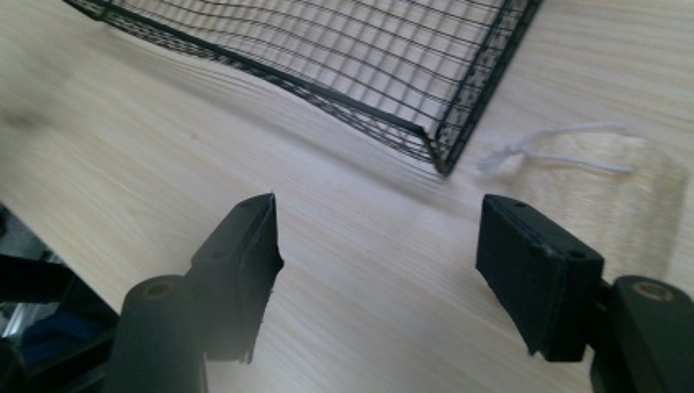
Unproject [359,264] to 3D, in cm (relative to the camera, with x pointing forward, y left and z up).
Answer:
(21.6, -0.8, -4.1)

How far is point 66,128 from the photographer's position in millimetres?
340

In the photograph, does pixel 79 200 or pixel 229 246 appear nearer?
pixel 229 246

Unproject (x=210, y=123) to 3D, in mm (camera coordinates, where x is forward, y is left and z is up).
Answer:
(277, 106, 56)

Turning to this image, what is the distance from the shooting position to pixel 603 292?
6.9 cm

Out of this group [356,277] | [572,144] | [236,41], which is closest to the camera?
[572,144]

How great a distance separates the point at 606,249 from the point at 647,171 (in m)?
0.034

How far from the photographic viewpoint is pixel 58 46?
368 millimetres

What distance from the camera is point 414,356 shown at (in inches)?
7.72

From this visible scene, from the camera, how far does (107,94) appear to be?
1.074 feet

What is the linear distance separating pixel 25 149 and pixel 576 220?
47.1 centimetres

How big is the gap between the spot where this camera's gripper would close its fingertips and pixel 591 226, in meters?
0.081

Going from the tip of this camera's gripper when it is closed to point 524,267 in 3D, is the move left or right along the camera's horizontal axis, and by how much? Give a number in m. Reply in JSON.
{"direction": "right", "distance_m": 0.031}

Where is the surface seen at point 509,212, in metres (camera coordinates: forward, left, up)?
(0.088, -0.041, -0.004)

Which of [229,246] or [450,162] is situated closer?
[229,246]

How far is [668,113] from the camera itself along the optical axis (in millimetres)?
178

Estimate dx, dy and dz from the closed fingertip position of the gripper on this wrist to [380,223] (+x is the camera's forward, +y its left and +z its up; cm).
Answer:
(10.4, -1.2, -1.0)

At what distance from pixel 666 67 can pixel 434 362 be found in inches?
7.68

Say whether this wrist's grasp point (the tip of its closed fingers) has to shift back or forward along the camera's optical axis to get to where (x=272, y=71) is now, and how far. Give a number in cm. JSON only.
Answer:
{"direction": "forward", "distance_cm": 5.3}

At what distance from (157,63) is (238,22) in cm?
8.5

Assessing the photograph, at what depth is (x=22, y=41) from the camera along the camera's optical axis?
1.291 ft

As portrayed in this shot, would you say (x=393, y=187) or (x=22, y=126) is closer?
(x=393, y=187)

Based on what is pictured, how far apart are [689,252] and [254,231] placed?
20.1 centimetres

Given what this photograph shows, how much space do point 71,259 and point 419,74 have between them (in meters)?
0.323

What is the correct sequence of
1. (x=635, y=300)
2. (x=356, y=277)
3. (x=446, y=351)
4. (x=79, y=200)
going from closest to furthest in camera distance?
1. (x=635, y=300)
2. (x=446, y=351)
3. (x=356, y=277)
4. (x=79, y=200)

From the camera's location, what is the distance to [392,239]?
0.697 ft

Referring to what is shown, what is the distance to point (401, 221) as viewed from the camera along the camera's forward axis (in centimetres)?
21.3
